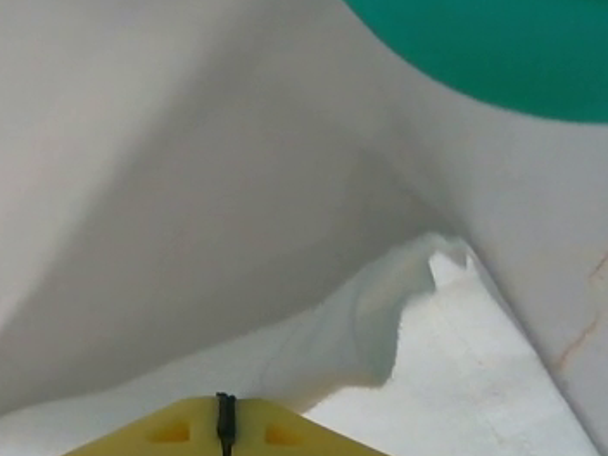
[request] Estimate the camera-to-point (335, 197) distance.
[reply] 186 millimeters
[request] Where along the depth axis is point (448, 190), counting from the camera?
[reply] 180 millimeters
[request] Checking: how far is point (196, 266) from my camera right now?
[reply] 198 millimeters
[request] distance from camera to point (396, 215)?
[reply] 184 millimeters
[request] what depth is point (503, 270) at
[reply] 181 millimeters
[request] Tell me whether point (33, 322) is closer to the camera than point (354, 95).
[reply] nope
